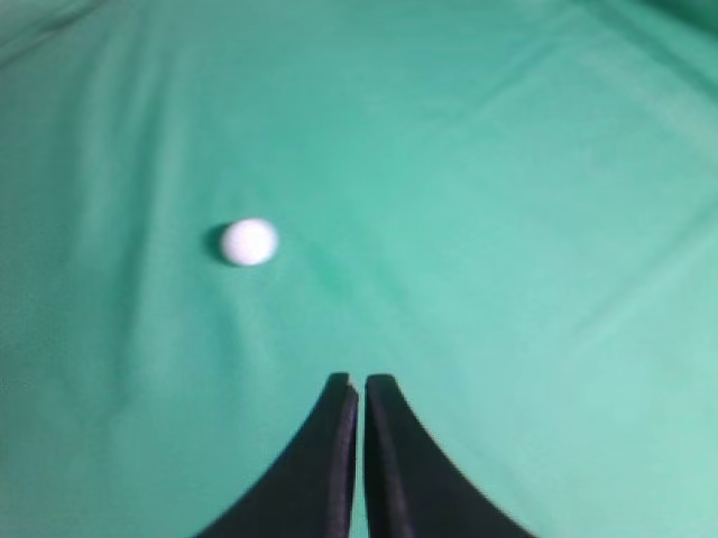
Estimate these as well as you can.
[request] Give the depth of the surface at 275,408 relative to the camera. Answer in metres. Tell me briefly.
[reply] Close to 0.440 meters.
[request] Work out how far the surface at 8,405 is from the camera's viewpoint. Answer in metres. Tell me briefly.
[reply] Around 0.467 meters.
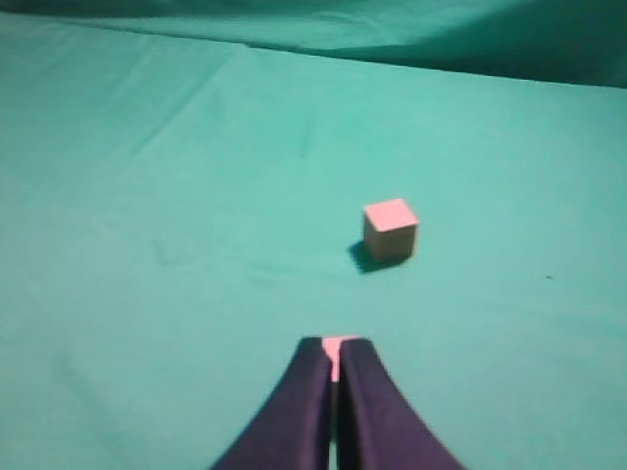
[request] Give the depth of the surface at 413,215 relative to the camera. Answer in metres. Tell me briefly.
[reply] Close to 0.435 meters.
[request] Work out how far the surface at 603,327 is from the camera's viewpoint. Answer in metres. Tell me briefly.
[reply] Around 0.390 meters.
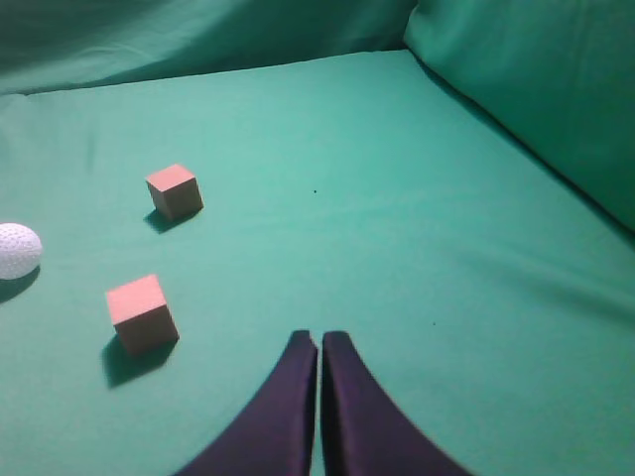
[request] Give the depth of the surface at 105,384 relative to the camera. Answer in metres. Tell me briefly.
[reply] Close to 0.268 meters.
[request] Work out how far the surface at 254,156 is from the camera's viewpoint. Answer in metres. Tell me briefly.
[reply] Around 0.459 meters.
